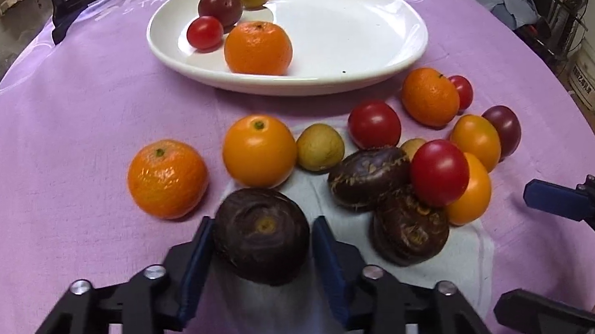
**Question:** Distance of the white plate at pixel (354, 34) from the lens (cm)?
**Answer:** 21.2 cm

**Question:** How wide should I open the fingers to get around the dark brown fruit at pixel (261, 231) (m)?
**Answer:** 0.041 m

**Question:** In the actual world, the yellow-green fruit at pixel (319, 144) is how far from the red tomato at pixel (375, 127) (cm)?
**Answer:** 3.4 cm

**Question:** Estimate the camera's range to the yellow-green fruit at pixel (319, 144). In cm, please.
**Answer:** 12.9 cm

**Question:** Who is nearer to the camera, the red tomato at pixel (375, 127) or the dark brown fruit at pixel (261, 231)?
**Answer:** The dark brown fruit

